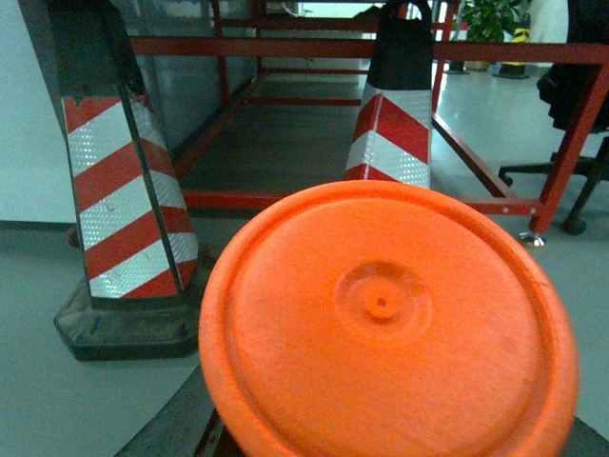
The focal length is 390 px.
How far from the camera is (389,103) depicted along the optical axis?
704 millimetres

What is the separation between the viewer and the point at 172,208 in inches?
31.54

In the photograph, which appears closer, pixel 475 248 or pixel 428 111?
pixel 475 248

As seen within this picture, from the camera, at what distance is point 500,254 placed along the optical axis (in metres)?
0.065

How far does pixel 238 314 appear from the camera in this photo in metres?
0.062

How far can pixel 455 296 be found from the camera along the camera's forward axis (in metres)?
0.063

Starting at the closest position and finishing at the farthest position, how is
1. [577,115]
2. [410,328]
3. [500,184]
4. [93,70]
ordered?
[410,328], [93,70], [577,115], [500,184]

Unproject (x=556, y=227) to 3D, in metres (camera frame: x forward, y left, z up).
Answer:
(1.318, -0.849, 0.036)

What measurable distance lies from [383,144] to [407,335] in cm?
70.7

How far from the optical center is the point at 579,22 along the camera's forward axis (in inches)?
47.31

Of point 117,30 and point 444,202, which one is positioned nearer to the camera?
point 444,202

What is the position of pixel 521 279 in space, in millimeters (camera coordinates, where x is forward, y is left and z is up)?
(63, -35, -7)

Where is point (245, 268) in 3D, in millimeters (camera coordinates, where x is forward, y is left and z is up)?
(63, 11, -5)

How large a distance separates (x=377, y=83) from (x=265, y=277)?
71.7 centimetres

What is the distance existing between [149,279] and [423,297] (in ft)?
2.669

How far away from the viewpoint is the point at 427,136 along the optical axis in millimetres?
742

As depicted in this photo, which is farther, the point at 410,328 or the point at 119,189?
the point at 119,189

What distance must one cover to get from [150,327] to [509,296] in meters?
0.844

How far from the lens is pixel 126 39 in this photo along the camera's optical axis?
66.2cm

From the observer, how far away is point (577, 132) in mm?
1009

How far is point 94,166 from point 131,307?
1.010 ft

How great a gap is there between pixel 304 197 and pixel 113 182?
735mm

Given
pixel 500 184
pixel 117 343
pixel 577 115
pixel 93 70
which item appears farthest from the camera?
pixel 500 184
